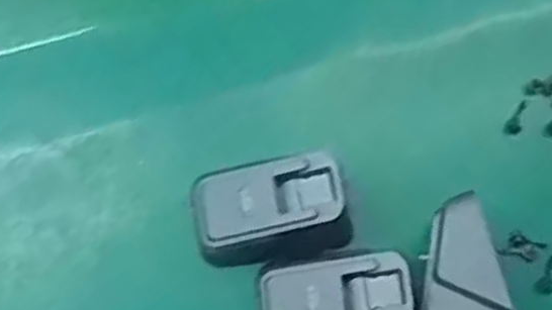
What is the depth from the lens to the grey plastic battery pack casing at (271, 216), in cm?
33.6
